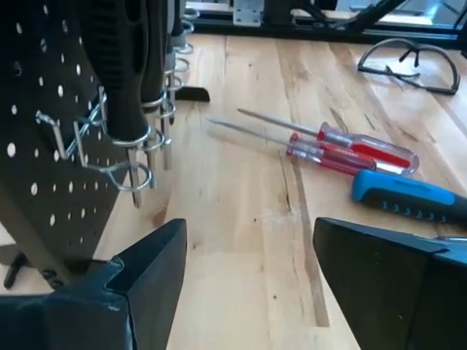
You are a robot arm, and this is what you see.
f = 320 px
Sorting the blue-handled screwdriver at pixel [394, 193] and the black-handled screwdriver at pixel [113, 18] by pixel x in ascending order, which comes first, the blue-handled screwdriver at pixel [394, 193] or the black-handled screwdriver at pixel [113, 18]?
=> the black-handled screwdriver
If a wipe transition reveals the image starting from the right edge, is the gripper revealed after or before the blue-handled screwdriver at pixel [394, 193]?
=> after
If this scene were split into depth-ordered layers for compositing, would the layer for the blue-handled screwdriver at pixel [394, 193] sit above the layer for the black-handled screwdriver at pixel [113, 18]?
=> no
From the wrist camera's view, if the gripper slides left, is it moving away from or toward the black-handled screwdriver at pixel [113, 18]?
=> toward
